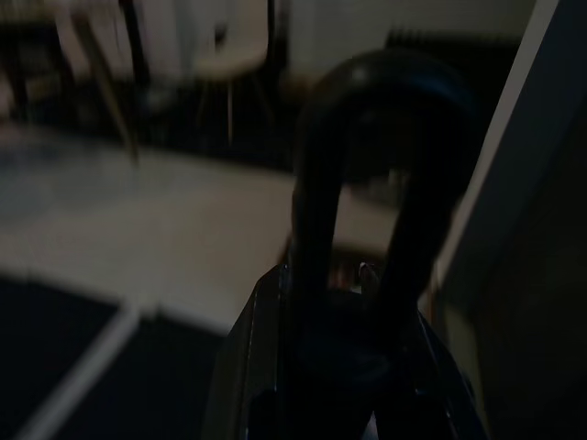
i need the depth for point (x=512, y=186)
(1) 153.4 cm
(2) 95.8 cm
(2)
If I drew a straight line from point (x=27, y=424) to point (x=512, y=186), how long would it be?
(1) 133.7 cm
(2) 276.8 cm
(1)
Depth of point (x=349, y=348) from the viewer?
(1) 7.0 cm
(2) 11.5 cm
(1)
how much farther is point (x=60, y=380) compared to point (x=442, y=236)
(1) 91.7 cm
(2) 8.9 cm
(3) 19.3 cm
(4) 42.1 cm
(1)
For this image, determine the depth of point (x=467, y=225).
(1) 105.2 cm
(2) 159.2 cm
(1)
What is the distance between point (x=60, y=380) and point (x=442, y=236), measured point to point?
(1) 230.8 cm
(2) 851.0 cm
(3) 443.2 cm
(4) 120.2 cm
(4)
